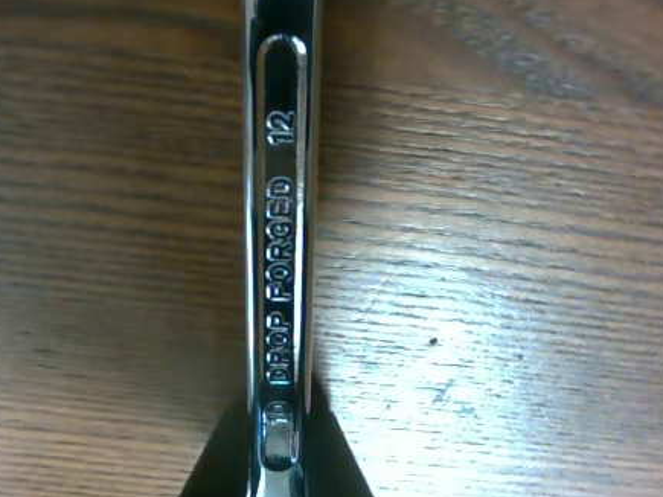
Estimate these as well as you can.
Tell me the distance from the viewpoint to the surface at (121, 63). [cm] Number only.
6.7
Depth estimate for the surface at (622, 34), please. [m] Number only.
0.074
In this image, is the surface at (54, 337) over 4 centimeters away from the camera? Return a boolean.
True
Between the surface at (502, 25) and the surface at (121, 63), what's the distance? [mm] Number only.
53
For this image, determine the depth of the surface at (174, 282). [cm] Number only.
8.1
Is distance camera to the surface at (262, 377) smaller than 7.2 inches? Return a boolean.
True
